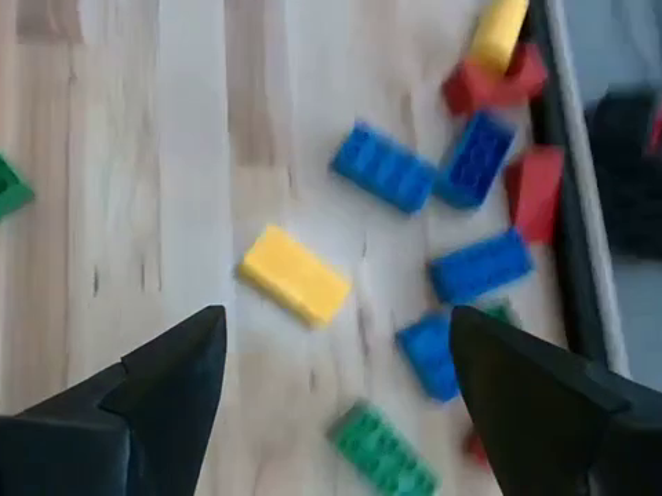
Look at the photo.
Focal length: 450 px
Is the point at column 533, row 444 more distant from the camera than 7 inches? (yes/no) No.
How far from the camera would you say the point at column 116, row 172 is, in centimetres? 26.5 centimetres.
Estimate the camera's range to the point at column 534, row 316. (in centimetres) 31.9 centimetres.
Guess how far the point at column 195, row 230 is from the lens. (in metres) 0.271 metres.
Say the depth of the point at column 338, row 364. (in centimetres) 27.8 centimetres.
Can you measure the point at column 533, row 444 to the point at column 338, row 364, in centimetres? 20.8 centimetres.
